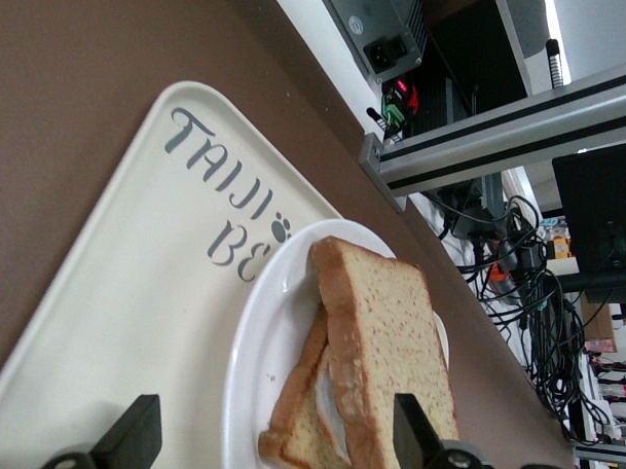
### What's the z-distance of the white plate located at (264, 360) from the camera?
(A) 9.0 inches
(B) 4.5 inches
A

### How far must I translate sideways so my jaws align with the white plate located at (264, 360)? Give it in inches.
0.5 inches left

